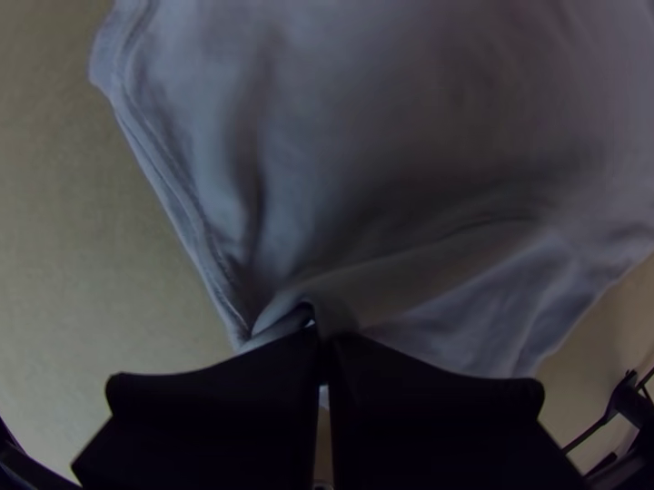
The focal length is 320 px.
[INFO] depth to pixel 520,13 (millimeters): 109
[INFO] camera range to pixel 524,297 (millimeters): 135
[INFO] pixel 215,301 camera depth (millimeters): 128
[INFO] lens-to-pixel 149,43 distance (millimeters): 100
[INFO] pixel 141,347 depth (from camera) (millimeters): 132
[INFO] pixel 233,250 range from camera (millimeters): 122
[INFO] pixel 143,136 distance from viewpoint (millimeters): 112
